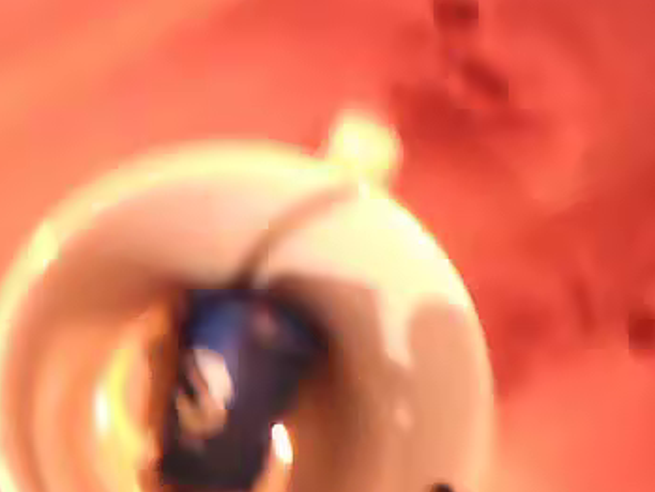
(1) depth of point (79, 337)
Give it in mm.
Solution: 154
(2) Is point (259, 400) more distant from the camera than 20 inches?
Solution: no
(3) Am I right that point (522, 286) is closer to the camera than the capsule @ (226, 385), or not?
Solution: no
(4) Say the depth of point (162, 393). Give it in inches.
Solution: 7.3
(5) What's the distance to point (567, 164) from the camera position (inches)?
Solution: 10.1
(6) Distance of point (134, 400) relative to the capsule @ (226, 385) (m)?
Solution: 0.025
